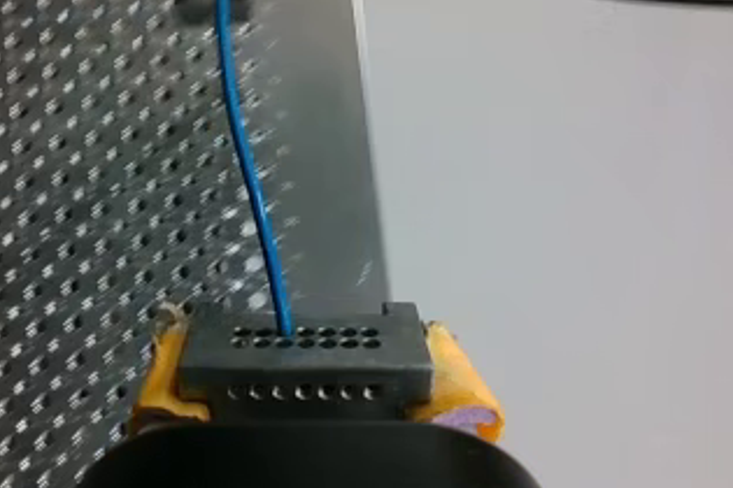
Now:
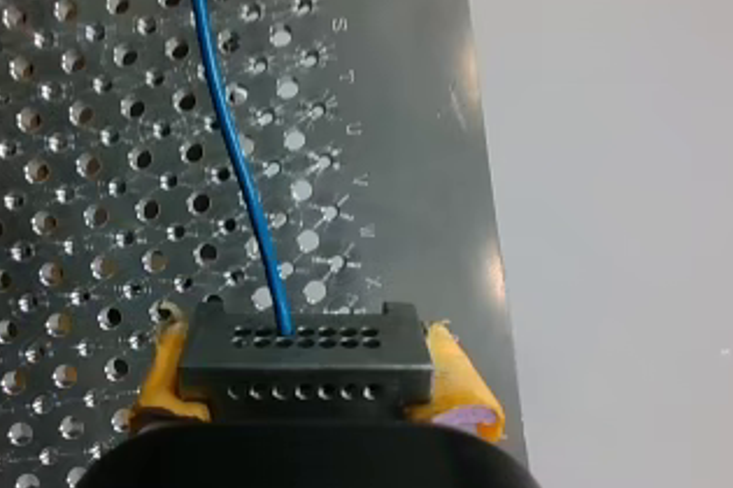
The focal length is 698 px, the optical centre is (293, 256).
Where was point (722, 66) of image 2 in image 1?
[556, 252]
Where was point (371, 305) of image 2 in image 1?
hidden
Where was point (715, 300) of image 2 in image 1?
[556, 418]
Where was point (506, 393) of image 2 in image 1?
hidden
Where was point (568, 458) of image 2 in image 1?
out of view
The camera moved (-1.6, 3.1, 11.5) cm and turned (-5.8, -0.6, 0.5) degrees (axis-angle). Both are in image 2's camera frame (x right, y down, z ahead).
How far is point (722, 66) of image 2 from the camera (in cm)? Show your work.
Match in image 1: (556, 252)
Lens distortion: small
Corrected for the turn = (556, 252) rotated by (5.8, 0.6, -0.5) degrees = (566, 179)
Disparity in x = 566 - 722 = -156 px
Pixels from centre = 566 - 293 = 273 px
Depth = (focal length * move right - pixels from centre * move ahead) / disparity = (698 * (-1.6) - 273 * 11.5) / (-156) = (-1116.8 - 3139.5) / (-156) = -4256.3 / (-156) = 27.3 cm
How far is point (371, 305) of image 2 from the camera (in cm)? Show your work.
Match in image 1: hidden, so can't triangulate
Depth ≈ 27.1 cm
